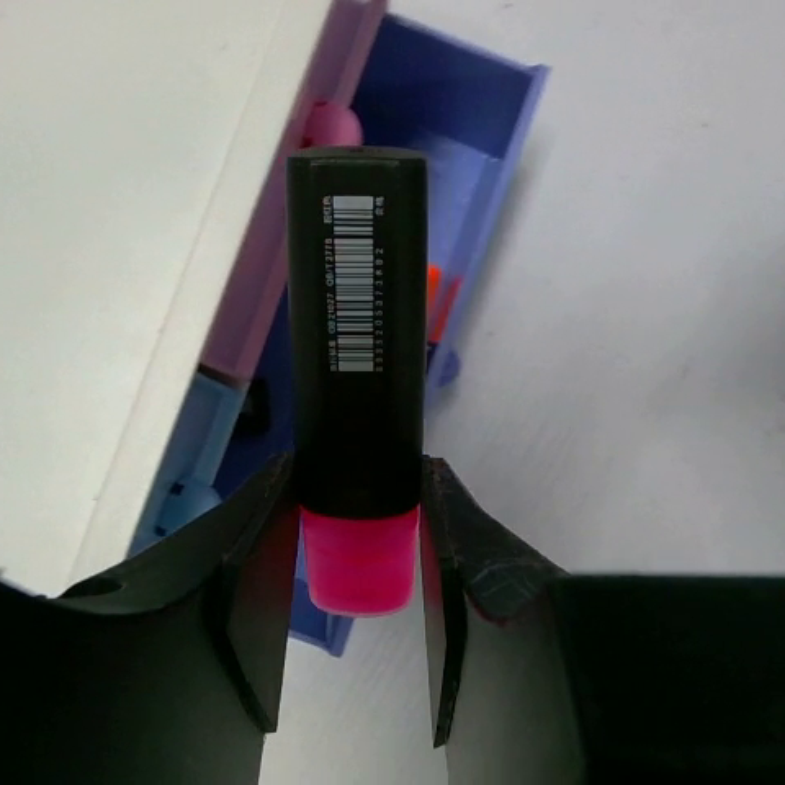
Prompt: Find the true width of the pink-capped highlighter.
(A) 4.8 centimetres
(B) 2.5 centimetres
Response: (B)

